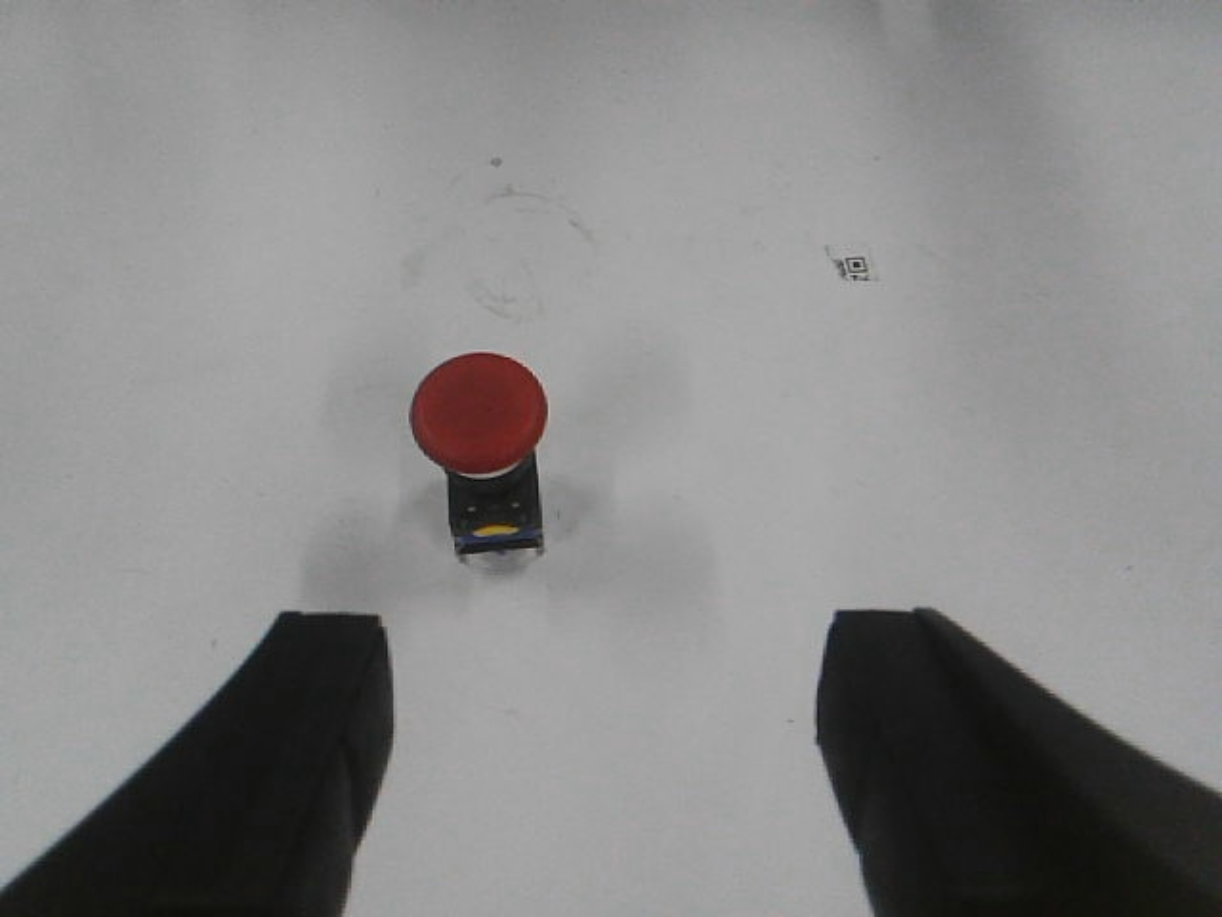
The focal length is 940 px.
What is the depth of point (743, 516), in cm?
33.7
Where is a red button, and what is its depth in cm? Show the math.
Location: (478, 415)
Endpoints: (409, 414), (547, 414)
Size in pixels = 547 - 409 = 138 px
Actual size: about 3.8 cm
Depth = focal length * actual size / size in pixels = 940 * 3.8 / 138 = 25.9 cm
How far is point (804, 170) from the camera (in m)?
0.417
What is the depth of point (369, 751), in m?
0.102
